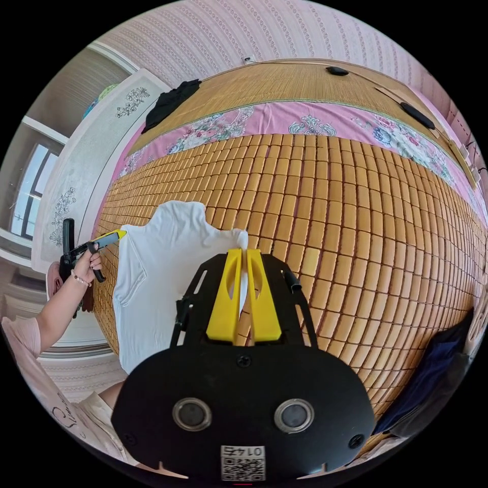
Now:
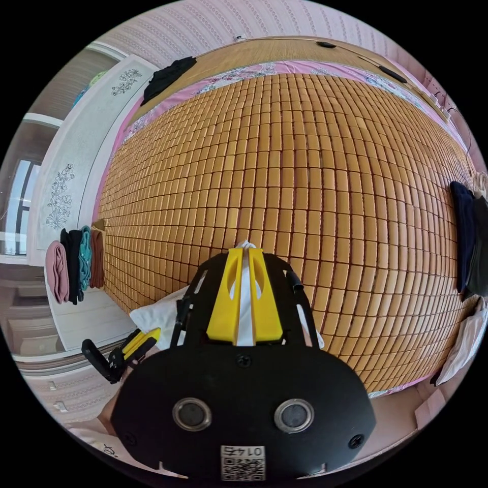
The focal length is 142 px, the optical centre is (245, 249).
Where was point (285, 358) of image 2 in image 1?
on the gripper
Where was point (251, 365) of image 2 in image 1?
on the gripper
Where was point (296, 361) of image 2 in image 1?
on the gripper
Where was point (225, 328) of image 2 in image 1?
on the gripper
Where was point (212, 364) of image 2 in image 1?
on the gripper
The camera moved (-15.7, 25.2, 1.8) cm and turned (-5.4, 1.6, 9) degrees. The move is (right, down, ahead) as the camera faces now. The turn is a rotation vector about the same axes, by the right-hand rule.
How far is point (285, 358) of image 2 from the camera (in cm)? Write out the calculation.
Match in image 1: it moves with the camera, so can't triangulate
Depth by eye ≈ 4.4 cm
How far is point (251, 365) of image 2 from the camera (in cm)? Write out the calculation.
Match in image 1: it moves with the camera, so can't triangulate
Depth by eye ≈ 4.2 cm
